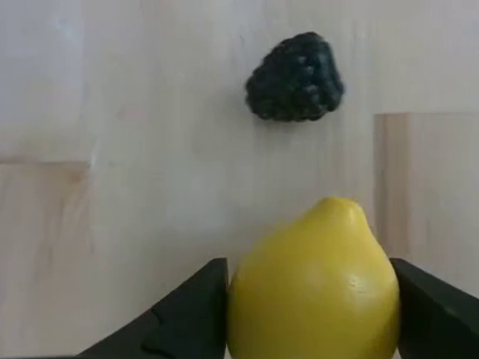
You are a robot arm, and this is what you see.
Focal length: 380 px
<question>How wide is the blackberry, so I know how far to open the claw? Give it in cm.</question>
<answer>2.6 cm</answer>
<question>Estimate how far the yellow lemon at 314,299 lies from the blackberry at 294,84 in the physical scene. Give it in cm.</question>
<answer>5.7 cm</answer>
<question>What's the camera depth reading for the yellow lemon? Give it in cm.</question>
<answer>8.2 cm</answer>
